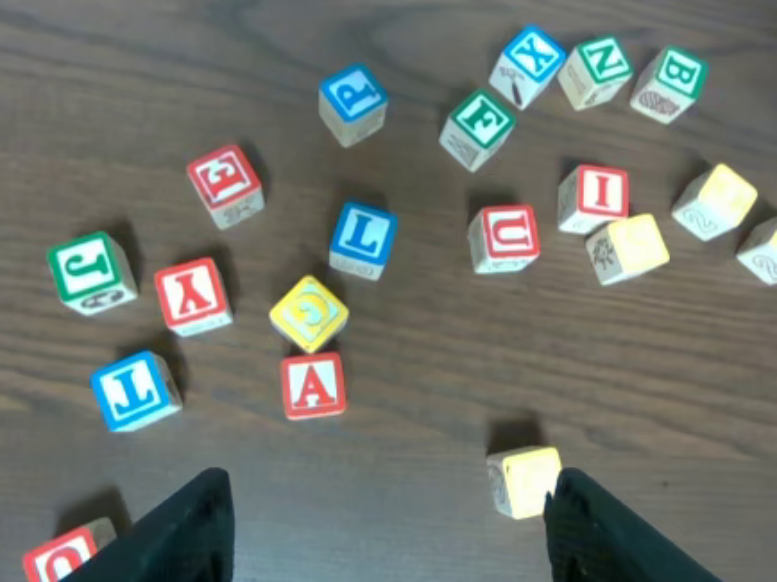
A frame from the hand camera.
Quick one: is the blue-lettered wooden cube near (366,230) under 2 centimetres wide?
no
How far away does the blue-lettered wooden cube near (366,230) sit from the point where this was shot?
31.1 centimetres
